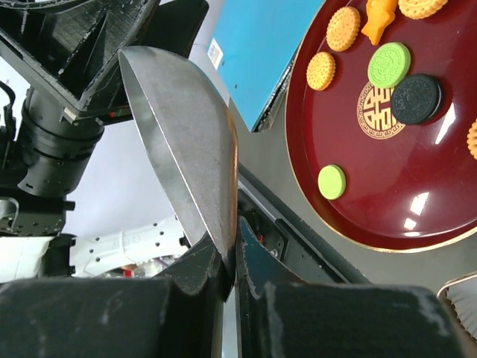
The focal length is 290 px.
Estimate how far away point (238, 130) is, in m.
0.647
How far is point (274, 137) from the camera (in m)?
0.514
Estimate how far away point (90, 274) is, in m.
0.472
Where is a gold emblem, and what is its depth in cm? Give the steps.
Pixel: (376, 121)
Edge pixels: (368, 82), (386, 138)
Size in the image = √((386 - 368)² + (138 - 82)²) = 59 px
True size ≈ 6.7 cm
Depth = focal length × true size / size in the image = 290 × 6.7 / 59 = 32.9 cm
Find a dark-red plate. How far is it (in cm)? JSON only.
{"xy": [408, 199], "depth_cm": 28.8}
